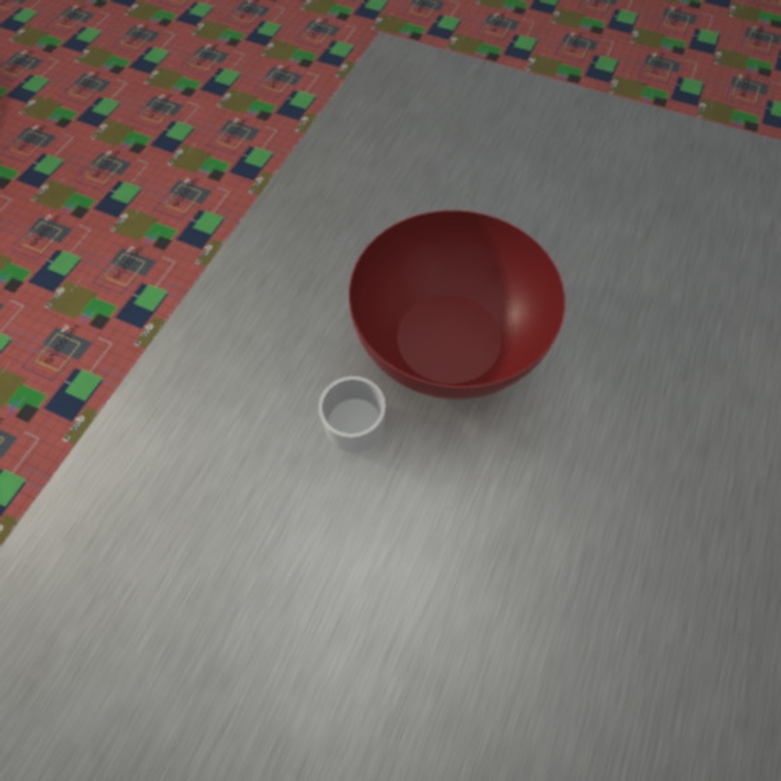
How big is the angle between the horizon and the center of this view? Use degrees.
63°

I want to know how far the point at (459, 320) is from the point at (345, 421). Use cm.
12.6 cm

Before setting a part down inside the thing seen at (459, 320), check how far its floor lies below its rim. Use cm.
6.1 cm

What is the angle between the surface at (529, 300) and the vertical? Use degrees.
34°

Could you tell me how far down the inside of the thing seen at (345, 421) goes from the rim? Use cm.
2.9 cm

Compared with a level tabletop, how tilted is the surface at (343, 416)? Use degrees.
0°

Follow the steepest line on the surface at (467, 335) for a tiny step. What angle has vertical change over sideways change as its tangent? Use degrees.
0°

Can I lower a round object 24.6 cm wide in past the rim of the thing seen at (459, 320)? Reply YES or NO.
NO

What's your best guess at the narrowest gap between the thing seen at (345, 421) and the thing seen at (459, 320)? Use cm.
1.1 cm

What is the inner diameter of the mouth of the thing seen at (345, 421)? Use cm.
4.1 cm

